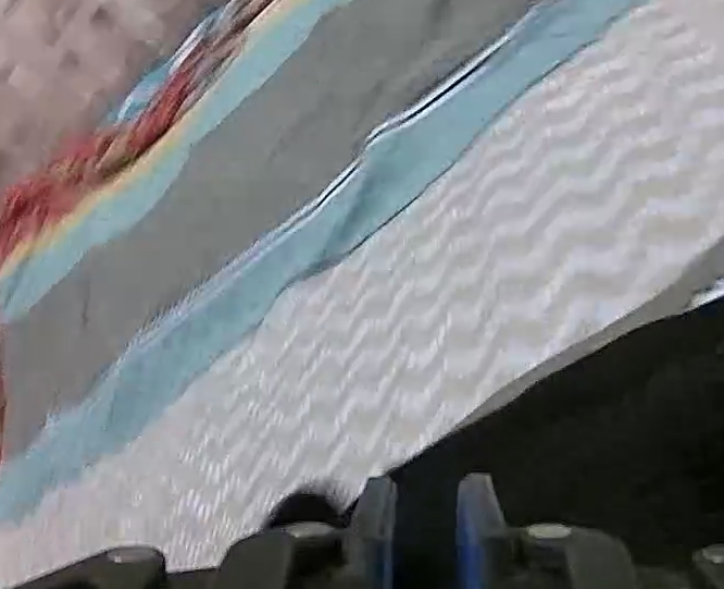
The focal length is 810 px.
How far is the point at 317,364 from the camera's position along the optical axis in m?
0.560

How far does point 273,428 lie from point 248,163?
12.51 inches

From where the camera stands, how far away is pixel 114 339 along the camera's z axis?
0.871 meters

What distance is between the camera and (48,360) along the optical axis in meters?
0.971

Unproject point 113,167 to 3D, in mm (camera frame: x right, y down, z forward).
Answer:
(-392, -199, 1228)

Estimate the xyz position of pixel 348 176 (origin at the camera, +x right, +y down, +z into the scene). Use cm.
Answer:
(-1.2, -9.5, 65.2)

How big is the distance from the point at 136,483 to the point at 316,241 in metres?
0.280

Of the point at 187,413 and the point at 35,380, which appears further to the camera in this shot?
the point at 35,380

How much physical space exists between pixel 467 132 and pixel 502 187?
82mm

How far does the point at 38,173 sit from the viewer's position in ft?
4.547

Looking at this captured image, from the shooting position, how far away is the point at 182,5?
1298mm

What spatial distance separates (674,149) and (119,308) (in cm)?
66.2

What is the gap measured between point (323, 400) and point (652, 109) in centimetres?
27.4

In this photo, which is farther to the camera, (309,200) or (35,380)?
(35,380)

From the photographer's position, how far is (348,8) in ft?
2.472

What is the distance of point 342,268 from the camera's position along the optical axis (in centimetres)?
60.9

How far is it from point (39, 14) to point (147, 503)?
3.380 ft

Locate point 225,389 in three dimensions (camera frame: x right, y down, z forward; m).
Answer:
(-0.113, 0.077, 0.659)

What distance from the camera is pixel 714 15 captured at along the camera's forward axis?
1.363 feet

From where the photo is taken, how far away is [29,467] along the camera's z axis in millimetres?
920
